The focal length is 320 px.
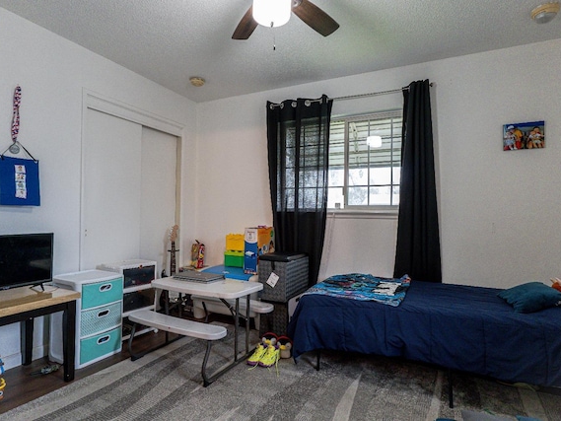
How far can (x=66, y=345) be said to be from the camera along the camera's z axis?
2.15 m

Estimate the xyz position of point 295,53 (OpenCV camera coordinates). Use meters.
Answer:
(0.13, -1.39, 2.87)

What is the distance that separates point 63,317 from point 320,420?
1.86 m

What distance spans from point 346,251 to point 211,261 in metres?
1.71

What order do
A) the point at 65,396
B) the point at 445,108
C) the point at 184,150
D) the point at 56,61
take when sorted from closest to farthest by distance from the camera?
the point at 65,396
the point at 56,61
the point at 445,108
the point at 184,150

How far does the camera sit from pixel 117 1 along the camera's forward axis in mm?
2141

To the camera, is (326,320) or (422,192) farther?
(422,192)

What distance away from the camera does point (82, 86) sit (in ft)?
9.04

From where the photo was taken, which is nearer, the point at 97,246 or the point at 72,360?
the point at 72,360

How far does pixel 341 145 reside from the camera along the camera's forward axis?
11.3 ft

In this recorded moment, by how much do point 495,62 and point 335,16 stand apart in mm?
1529

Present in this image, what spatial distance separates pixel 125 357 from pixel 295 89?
10.1ft

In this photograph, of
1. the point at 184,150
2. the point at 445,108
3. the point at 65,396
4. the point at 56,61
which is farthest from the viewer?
the point at 184,150

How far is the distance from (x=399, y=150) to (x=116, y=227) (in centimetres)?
288

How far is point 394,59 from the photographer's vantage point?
3006 millimetres

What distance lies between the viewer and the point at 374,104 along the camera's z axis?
129 inches

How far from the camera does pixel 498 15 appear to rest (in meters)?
2.33

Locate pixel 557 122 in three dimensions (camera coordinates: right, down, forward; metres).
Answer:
(2.20, -0.70, 2.67)

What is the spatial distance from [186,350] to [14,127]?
85.3 inches

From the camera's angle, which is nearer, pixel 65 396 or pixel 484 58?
pixel 65 396

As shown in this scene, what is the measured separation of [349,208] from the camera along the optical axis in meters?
3.38

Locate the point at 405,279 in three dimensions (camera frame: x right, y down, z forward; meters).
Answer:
(1.07, 0.59, 2.83)

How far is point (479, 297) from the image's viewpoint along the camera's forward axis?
2.42 metres
